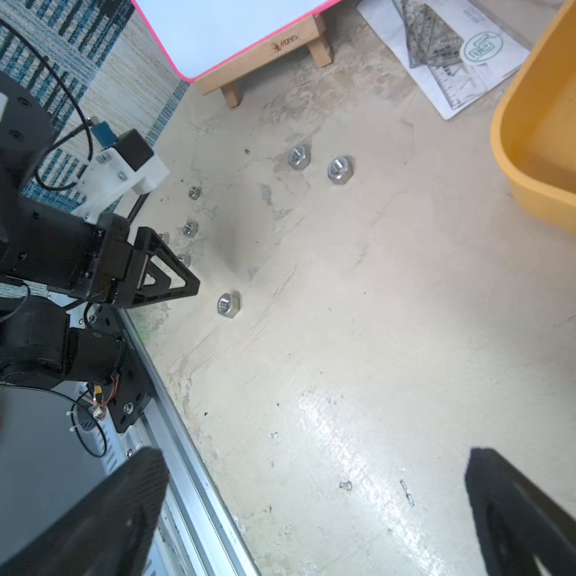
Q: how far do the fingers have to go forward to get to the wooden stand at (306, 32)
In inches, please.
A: Around 15.3 inches
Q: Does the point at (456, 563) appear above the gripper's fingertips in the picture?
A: No
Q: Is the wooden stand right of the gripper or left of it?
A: Left
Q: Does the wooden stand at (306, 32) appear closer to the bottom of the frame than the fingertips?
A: No
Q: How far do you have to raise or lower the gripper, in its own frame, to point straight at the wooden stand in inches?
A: 6.4 inches up
